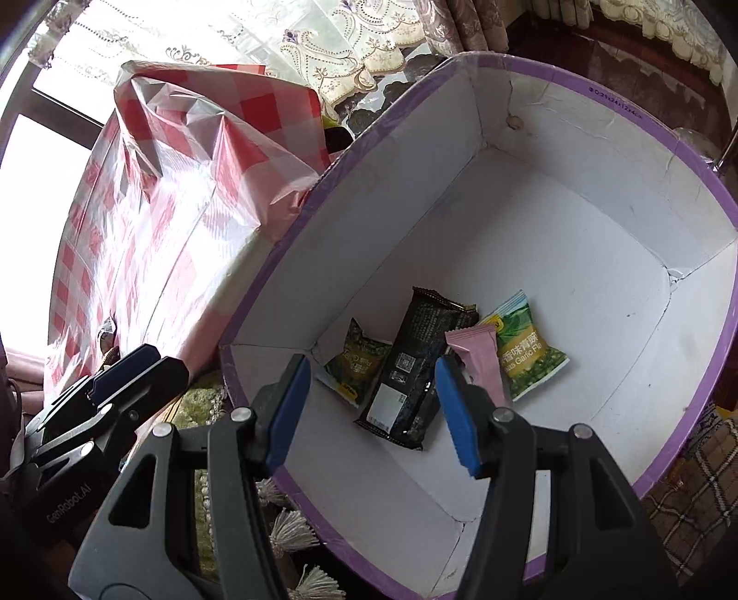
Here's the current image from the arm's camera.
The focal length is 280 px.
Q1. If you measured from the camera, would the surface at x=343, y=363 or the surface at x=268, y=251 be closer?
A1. surface at x=268, y=251

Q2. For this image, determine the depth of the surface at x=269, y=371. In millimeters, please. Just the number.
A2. 216

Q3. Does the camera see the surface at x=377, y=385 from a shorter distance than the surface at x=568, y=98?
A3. no

